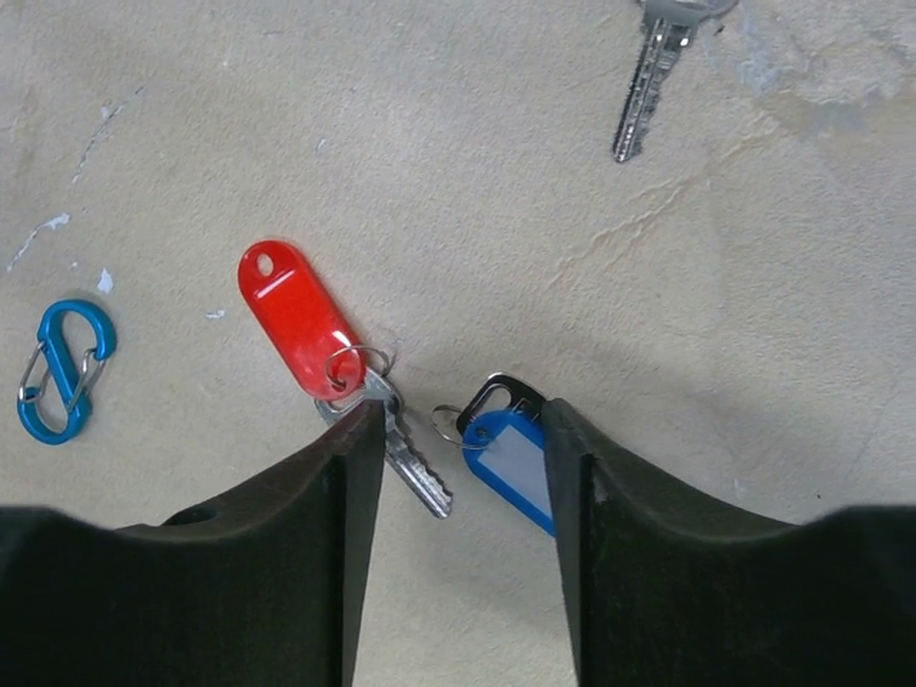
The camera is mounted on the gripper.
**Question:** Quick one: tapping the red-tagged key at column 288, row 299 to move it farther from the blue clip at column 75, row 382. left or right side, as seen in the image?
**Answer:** Left.

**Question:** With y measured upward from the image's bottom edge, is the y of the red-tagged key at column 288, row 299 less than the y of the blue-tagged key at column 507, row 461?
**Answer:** No.

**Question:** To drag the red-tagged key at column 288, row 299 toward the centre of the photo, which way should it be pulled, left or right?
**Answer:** Right.

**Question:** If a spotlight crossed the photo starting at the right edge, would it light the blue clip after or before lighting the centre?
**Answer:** After.

